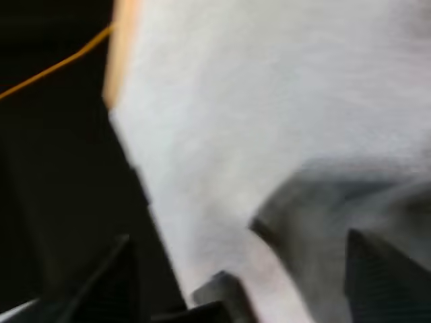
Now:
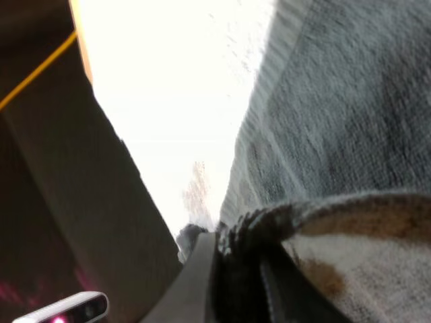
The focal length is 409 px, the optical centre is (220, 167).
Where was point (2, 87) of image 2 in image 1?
out of view
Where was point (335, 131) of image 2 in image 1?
out of view
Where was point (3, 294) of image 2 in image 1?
out of view
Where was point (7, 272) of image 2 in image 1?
out of view
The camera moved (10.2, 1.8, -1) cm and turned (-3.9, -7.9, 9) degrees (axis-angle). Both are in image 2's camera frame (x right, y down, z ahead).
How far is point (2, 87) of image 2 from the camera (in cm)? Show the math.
In image 1: out of view, so can't triangulate
Depth by eye ~ 102.7 cm
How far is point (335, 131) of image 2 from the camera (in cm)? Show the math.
In image 1: out of view, so can't triangulate
Depth by eye ~ 18.1 cm
